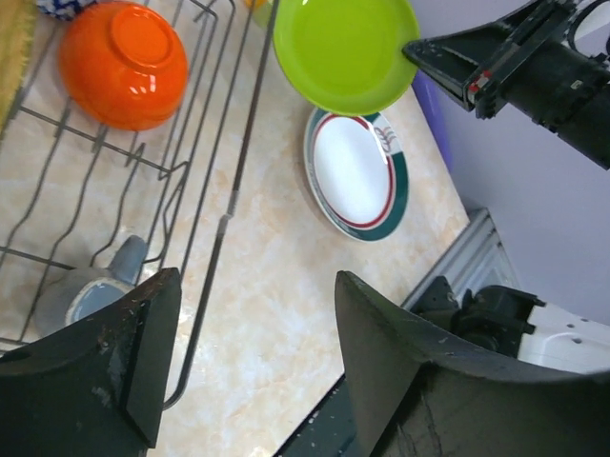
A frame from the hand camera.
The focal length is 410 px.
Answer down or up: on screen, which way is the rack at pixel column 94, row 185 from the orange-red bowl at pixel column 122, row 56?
Down
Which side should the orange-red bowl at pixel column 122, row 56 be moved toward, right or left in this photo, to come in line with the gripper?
Right
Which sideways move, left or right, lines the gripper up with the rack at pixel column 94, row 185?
Left
